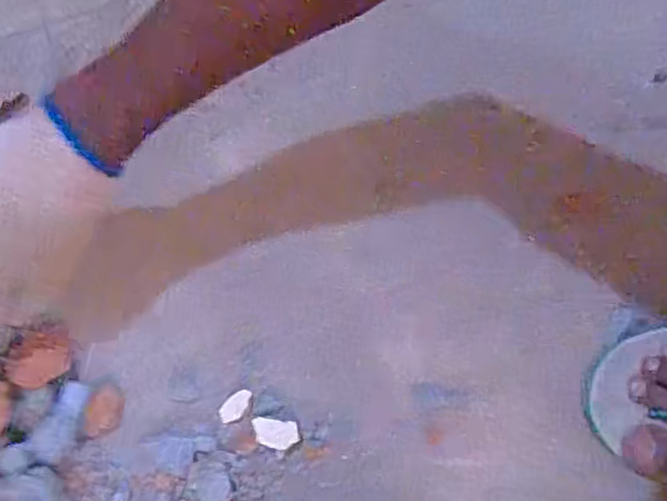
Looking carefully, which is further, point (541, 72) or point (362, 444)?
point (541, 72)

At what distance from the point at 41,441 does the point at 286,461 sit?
0.553ft

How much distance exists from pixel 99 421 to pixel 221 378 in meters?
0.090

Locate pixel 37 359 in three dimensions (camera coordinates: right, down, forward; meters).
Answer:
(-0.210, 0.077, 0.485)

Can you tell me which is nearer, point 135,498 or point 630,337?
point 135,498

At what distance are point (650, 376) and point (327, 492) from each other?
25.1 cm

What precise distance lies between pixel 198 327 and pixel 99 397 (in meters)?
0.086

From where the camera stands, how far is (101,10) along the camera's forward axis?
62.5 centimetres

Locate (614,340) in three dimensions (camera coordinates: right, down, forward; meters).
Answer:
(0.211, 0.067, 0.534)

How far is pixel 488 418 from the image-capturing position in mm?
521

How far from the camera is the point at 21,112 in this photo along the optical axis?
1.852 feet

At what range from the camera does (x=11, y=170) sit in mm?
554

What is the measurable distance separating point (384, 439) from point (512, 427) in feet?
0.312

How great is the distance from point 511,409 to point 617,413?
0.249 feet

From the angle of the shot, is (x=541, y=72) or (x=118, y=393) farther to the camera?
(x=541, y=72)

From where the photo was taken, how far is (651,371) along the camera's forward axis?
523 millimetres

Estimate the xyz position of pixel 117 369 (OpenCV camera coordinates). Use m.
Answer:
(-0.159, 0.087, 0.505)

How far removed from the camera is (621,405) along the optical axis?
20.51 inches

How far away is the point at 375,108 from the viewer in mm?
583

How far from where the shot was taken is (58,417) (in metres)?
0.478

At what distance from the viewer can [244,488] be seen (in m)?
0.486
